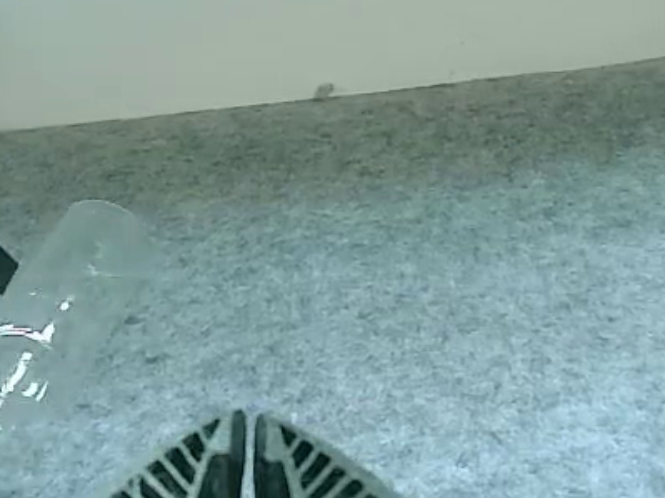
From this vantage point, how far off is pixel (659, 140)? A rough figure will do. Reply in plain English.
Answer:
I'd estimate 15 inches.
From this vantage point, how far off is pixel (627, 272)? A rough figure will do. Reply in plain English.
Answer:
I'd estimate 12 inches.
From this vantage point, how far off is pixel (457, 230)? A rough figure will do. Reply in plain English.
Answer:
I'd estimate 13 inches.
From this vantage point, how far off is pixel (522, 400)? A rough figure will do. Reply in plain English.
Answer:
I'd estimate 10 inches.
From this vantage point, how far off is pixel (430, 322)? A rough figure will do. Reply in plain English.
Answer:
I'd estimate 11 inches.
